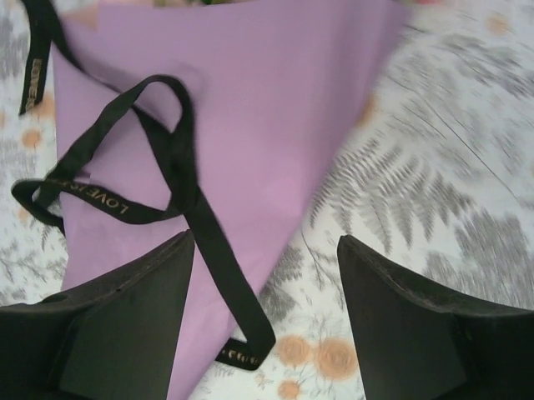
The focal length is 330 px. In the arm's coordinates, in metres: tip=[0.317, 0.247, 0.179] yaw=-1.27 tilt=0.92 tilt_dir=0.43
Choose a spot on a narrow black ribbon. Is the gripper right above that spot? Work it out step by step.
Narrow black ribbon: at (196, 217)
Where the gripper would land: (292, 228)
Error right in the image ≈ -0.082 m
Error up in the image ≈ 0.009 m
Image right, in the arm's axes = (cos(yaw), sin(yaw)) = (cos(-1.27), sin(-1.27)) = (0.296, -0.955)
Image up, in the arm's axes = (-sin(yaw), cos(yaw)) = (0.955, 0.296)
Move = error right * image right + error up * image up = -0.082 * (0.296, -0.955) + 0.009 * (0.955, 0.296) = (-0.016, 0.081) m
Goal = tip + move = (0.317, 0.247) + (-0.016, 0.081) = (0.301, 0.328) m
Length of the move = sqrt((-0.016)^2 + 0.081^2) = 0.083 m
Lined up (within 0.02 m)? 0.083 >= 0.02, so no
